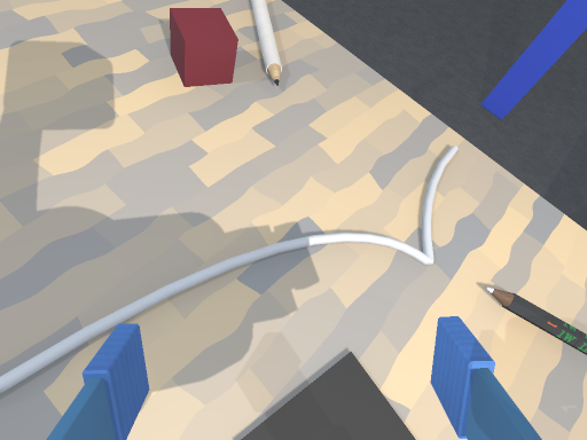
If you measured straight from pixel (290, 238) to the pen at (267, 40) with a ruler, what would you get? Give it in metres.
0.149 metres
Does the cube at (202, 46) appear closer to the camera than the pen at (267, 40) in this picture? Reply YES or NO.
YES
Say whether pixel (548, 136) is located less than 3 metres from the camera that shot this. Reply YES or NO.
YES
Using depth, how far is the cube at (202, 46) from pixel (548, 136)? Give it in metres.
2.149 metres
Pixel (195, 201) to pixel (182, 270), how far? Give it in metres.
0.038 metres
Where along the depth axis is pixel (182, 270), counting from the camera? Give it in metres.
0.170 metres
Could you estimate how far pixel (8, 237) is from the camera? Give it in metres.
0.159 metres
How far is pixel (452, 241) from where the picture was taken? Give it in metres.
0.218 metres
